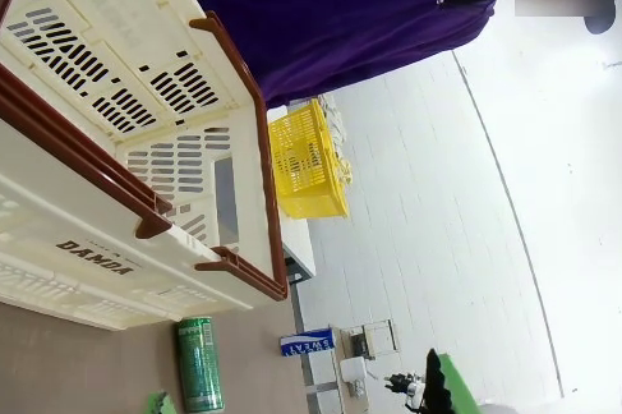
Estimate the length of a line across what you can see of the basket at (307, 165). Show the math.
Real span: about 35.2 cm
Edges: (299, 109), (316, 216)
Apparent span = sqrt((316 - 299)^2 + (216 - 109)^2) = 108 px
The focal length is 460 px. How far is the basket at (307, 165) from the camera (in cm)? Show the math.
Distance = focal length * real span / apparent span = 460 * 35.2 / 108 = 149.9 cm
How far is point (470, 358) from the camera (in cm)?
382.8
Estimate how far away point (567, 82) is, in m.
3.896
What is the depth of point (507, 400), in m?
3.628
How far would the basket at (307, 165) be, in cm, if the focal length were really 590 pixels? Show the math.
Distance = focal length * real span / apparent span = 590 * 35.2 / 108 = 192.3 cm
